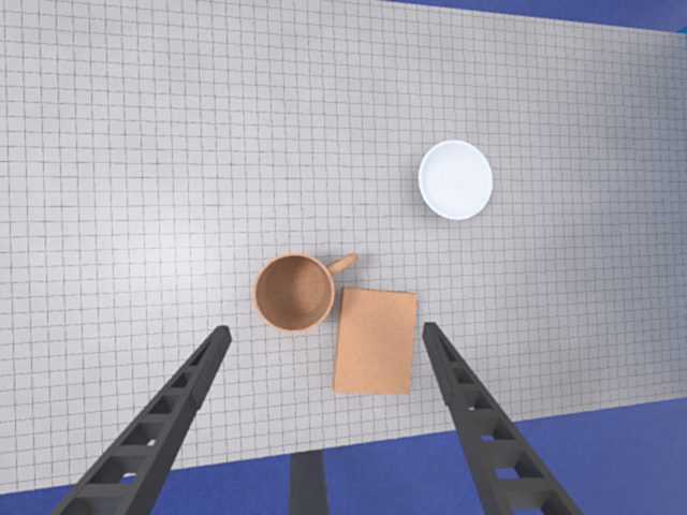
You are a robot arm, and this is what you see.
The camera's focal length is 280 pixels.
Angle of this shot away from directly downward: 9°
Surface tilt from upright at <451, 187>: 90°
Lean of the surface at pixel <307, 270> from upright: 90°
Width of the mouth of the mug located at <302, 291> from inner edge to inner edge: 2.8 inches
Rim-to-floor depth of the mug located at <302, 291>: 2.6 inches
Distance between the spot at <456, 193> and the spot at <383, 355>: 8.9 inches
